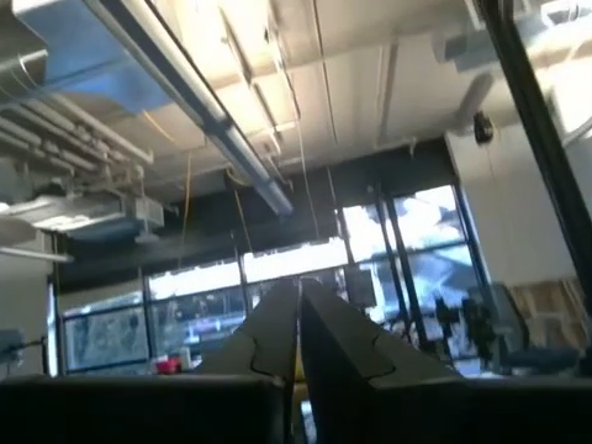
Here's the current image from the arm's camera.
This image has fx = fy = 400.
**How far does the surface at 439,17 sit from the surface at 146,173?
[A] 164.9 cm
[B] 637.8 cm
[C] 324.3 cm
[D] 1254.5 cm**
[C]

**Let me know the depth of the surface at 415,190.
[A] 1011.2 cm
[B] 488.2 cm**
[B]

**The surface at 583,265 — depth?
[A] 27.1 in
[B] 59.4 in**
[A]

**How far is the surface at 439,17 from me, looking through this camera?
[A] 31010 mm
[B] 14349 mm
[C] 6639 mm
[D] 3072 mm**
[D]

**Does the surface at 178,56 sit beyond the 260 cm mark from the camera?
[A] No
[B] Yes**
[A]

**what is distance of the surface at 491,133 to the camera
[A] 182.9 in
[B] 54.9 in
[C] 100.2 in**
[A]

